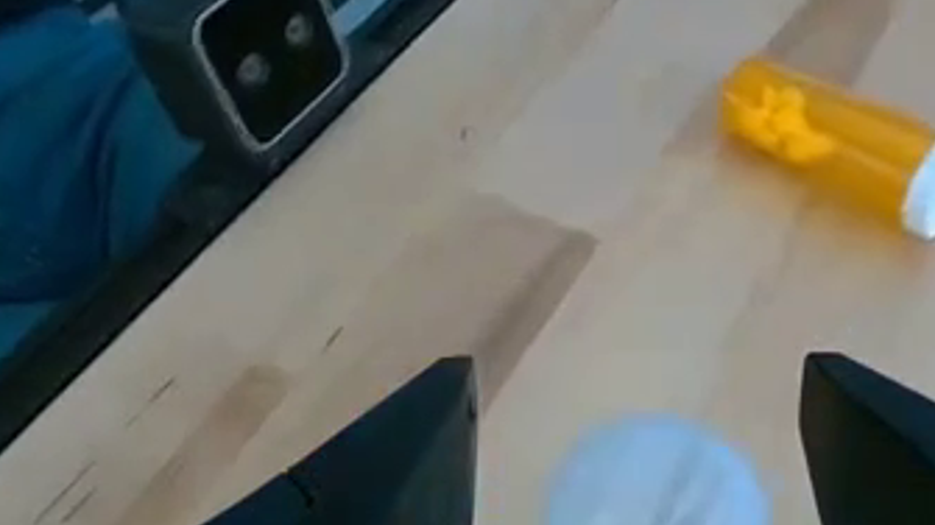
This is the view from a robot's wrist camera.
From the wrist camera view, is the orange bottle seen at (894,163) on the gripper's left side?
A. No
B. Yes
A
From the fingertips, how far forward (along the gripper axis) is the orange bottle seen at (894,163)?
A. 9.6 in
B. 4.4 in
B
